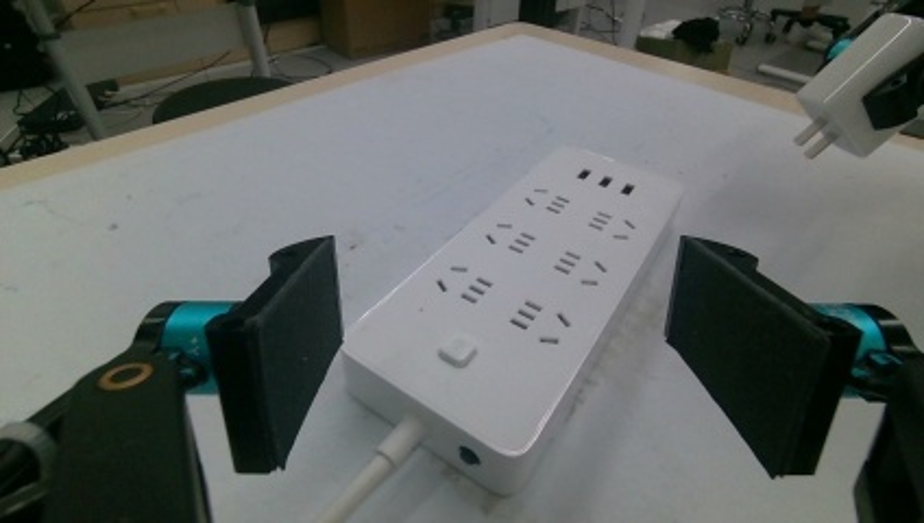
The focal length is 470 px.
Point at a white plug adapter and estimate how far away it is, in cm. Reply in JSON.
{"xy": [469, 354], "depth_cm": 18.3}
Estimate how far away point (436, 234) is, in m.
0.291
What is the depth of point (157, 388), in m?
0.060
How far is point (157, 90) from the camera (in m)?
2.025
